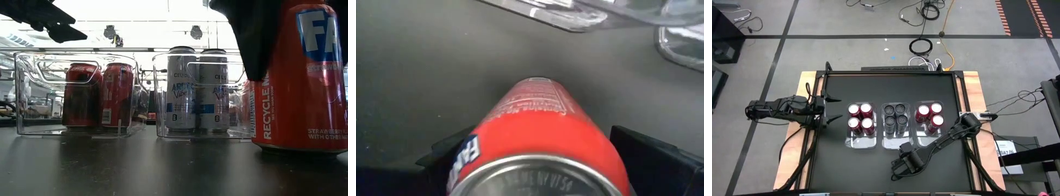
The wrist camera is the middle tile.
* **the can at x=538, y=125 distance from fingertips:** 54 mm
